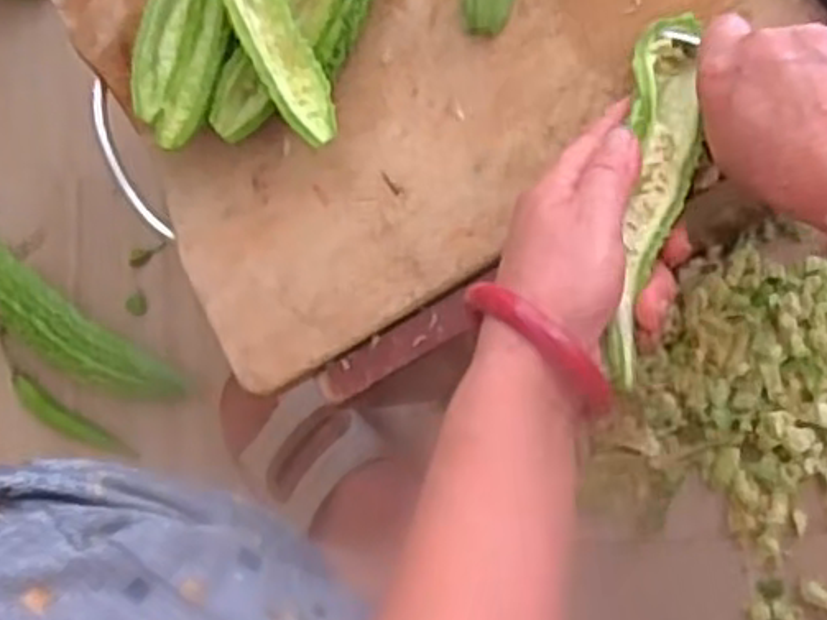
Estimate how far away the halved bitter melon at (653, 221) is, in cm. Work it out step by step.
Endpoints: (665, 19), (630, 388)
Actual size ≈ 16.3 cm
Size in pixels = √((665 - 630)² + (388 - 19)²) = 371 px
Focal length ≈ 1030 px
Distance = focal length · actual size / size in pixels = 1030 · 16.3 / 371 = 45.3 cm
